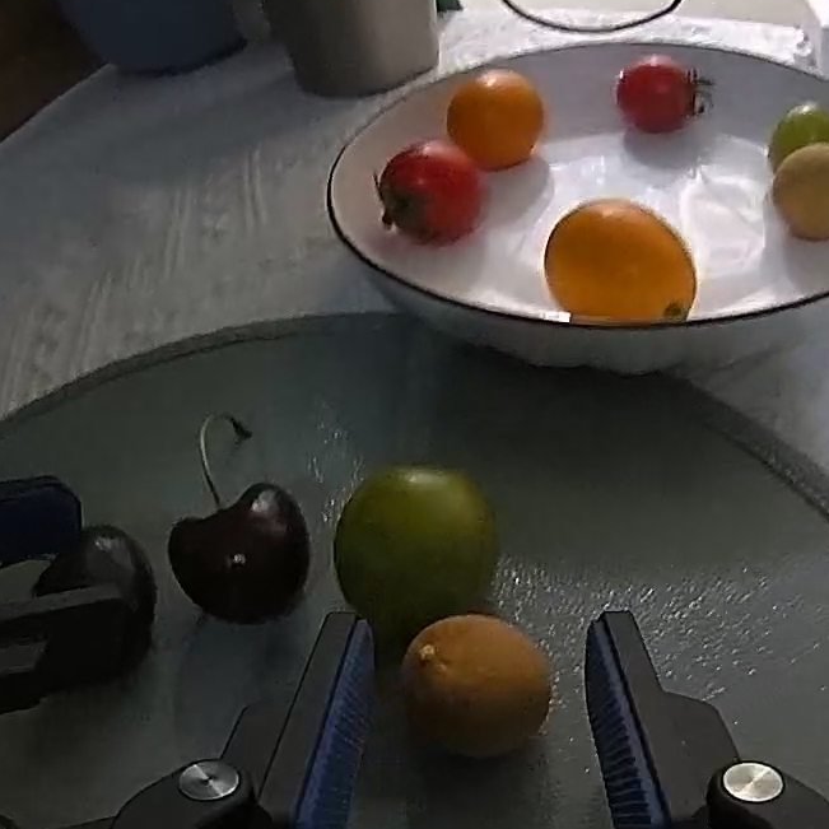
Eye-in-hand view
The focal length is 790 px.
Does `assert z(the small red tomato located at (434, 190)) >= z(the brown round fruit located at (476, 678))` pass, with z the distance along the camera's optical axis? yes
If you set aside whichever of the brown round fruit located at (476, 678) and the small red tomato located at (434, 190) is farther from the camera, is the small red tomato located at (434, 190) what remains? no
